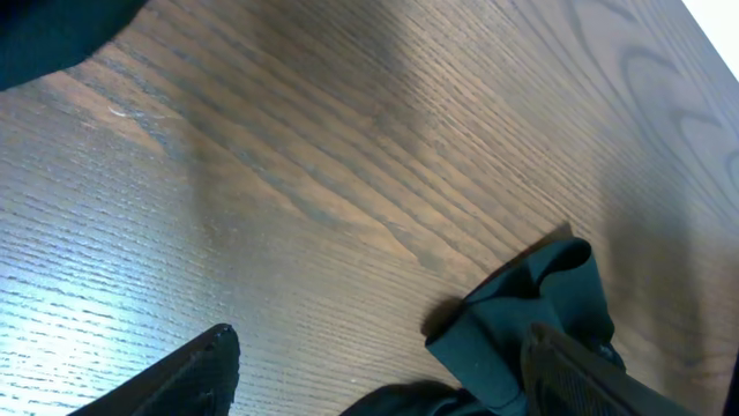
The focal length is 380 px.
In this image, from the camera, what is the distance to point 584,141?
0.32 meters

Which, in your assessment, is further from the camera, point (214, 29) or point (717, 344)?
point (717, 344)

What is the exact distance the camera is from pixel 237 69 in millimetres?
191

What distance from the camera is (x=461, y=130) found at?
0.853 ft

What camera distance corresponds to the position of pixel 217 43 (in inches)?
7.32

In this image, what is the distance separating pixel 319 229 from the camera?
21.8 centimetres

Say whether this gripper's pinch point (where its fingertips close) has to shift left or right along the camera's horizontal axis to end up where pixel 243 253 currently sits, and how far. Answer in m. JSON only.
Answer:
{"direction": "left", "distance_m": 0.068}

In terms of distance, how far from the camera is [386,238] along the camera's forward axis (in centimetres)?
23.9

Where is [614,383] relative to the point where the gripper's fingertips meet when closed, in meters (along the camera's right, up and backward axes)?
(0.042, 0.004, 0.033)

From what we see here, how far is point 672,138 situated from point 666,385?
0.903 feet

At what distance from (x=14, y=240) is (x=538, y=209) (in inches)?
12.58

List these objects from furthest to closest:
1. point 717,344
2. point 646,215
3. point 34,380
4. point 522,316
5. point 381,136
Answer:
point 717,344 → point 646,215 → point 522,316 → point 381,136 → point 34,380

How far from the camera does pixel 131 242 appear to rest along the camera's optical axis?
17.5cm

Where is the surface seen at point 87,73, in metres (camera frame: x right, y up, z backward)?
(-0.125, 0.059, -0.163)

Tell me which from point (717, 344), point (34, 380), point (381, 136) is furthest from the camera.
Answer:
point (717, 344)

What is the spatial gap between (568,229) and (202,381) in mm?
316

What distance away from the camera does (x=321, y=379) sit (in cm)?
22.5

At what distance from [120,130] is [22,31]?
0.05 m

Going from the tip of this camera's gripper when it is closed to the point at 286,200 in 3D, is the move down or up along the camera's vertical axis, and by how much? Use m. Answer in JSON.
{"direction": "up", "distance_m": 0.038}

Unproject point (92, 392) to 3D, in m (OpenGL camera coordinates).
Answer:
(-0.130, -0.085, -0.172)

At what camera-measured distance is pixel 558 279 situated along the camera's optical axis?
0.30 meters

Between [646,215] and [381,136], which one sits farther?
[646,215]

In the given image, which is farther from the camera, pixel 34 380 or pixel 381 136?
pixel 381 136

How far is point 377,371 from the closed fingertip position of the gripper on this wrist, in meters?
0.16

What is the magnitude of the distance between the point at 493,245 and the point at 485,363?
3.30 inches

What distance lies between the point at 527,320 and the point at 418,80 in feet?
0.61

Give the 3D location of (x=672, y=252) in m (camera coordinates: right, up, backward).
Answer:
(0.327, -0.048, -0.404)
